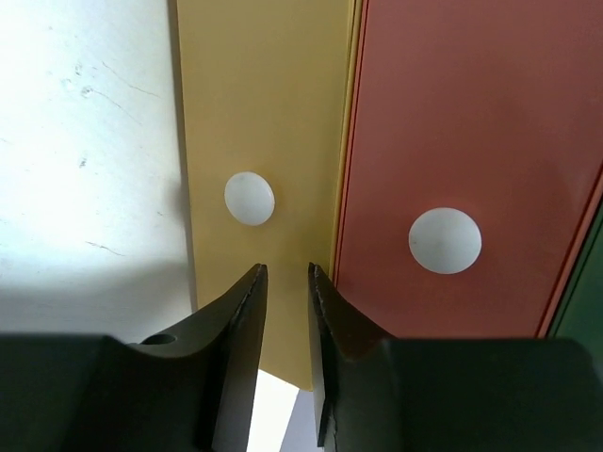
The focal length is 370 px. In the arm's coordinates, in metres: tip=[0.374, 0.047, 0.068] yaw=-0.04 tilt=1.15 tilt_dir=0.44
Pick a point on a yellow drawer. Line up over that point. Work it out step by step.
Yellow drawer: at (254, 104)
Spot straight below the gripper: (286, 272)
Offset right in the picture ≈ 0.006 m, after correcting for the viewing angle (in raw pixels, the point is left of the landing spot)
Offset up in the picture ≈ 0.063 m
Picture right, in the arm's axes = (cos(yaw), sin(yaw)) = (cos(-0.04), sin(-0.04)) = (0.999, -0.040)
Picture up, in the arm's axes = (-sin(yaw), cos(yaw)) = (0.040, 0.999)
Move = offset right × picture right + offset up × picture up = 0.006 × (0.999, -0.040) + 0.063 × (0.040, 0.999) = (0.009, 0.063) m
Target = tip + move = (0.374, 0.047) + (0.009, 0.063) = (0.383, 0.110) m
Length of the move = √(0.009² + 0.063²) = 0.064 m
Already lined up (within 0.02 m)? 0.064 ≥ 0.02, so no
